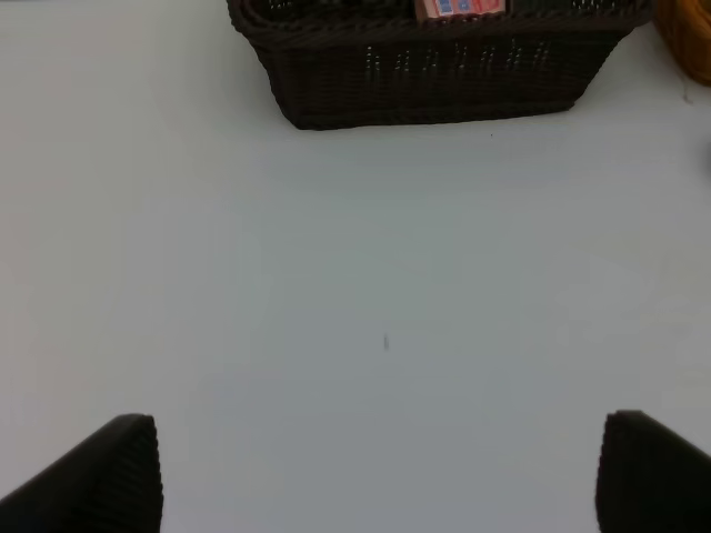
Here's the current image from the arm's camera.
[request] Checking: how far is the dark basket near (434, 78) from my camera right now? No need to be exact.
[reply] 48 centimetres.
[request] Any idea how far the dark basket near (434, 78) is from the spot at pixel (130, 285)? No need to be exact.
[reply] 25 centimetres.
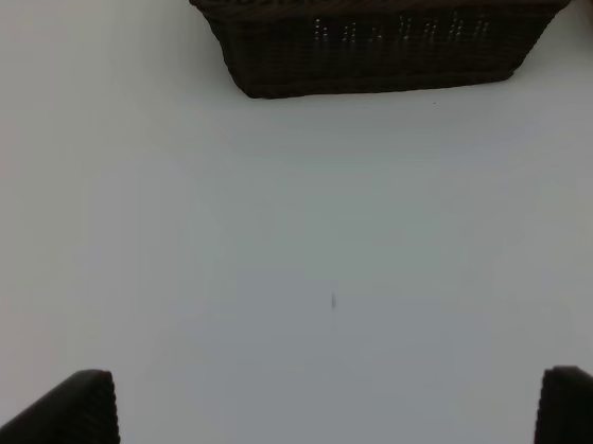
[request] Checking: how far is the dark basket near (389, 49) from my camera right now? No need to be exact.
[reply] 49 centimetres.
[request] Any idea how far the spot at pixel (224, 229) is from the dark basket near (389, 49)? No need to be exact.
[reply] 18 centimetres.
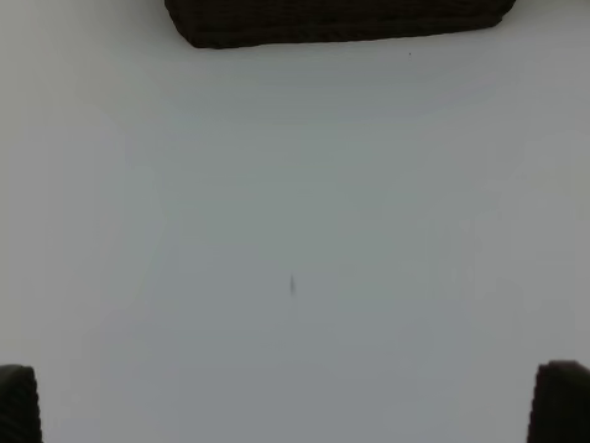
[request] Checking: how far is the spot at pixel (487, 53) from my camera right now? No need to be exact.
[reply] 52 centimetres.
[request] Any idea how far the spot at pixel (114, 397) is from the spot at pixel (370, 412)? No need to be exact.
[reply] 13 centimetres.
